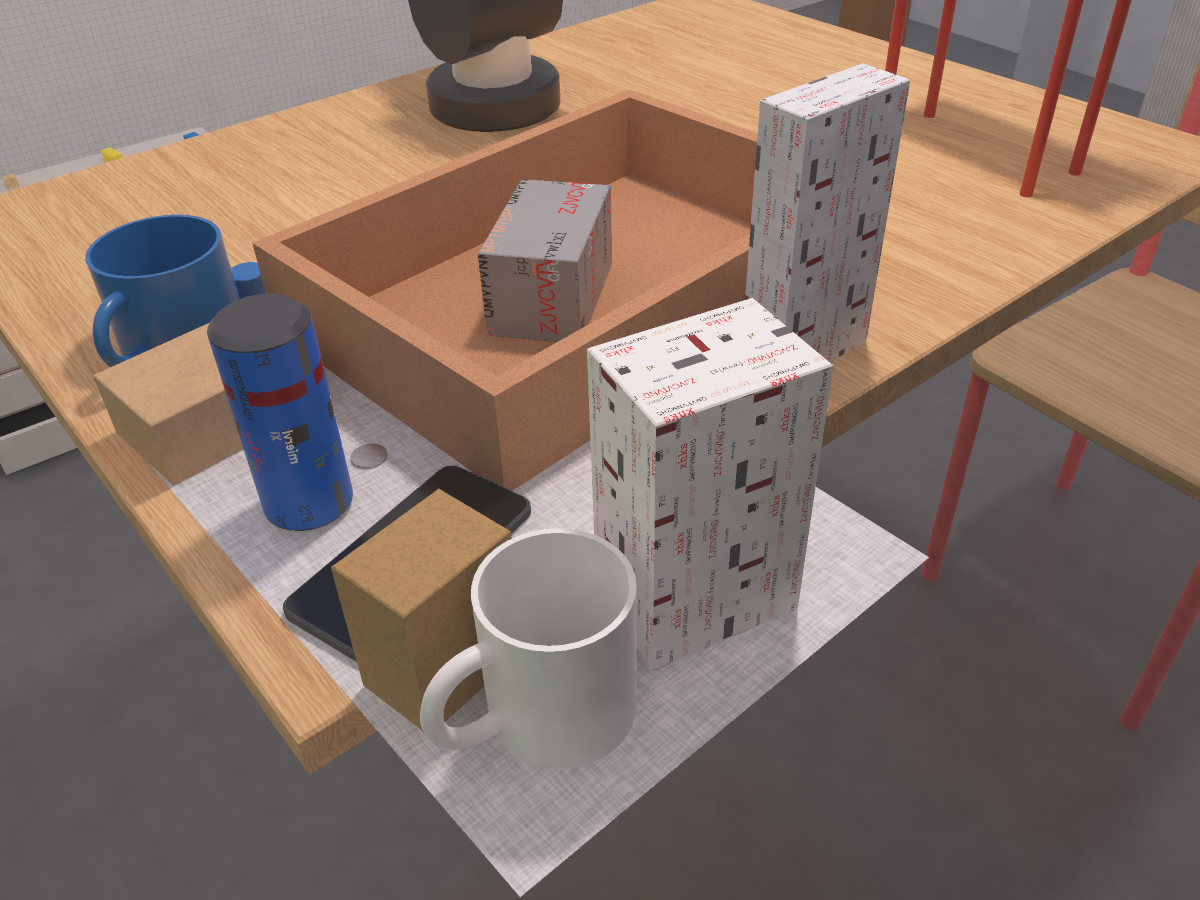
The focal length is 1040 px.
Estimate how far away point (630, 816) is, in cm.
145.7
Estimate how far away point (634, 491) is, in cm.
46.8
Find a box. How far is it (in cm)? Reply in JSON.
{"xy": [824, 203], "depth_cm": 63.0}
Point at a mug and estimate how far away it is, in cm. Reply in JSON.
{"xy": [541, 683], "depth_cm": 44.3}
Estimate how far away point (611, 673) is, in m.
0.453
